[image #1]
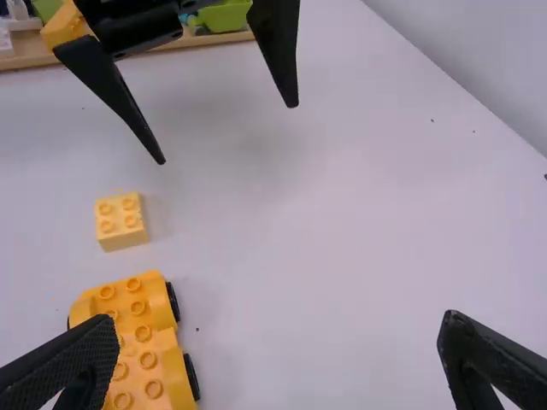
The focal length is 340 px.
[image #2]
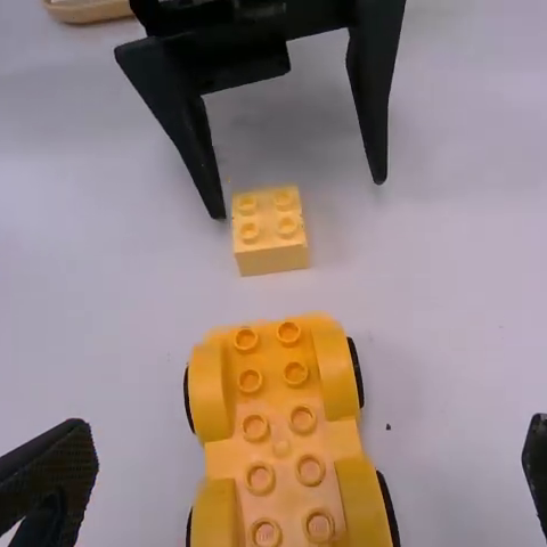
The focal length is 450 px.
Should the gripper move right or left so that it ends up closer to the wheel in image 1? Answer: left
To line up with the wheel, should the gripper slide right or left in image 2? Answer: right
